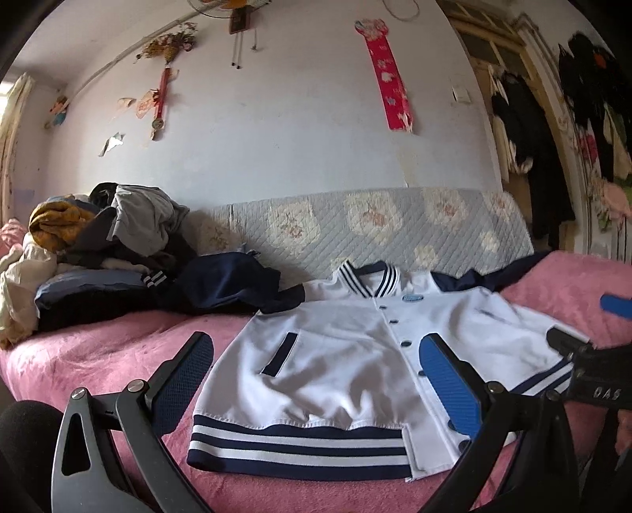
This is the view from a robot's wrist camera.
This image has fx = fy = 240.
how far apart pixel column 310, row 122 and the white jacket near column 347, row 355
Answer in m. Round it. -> approx. 0.89 m
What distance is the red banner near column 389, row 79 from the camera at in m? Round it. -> approx. 0.80 m
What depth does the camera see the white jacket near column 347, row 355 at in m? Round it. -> approx. 0.33 m
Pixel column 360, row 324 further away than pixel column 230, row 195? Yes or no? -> no
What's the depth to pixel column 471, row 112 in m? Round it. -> approx. 0.78 m
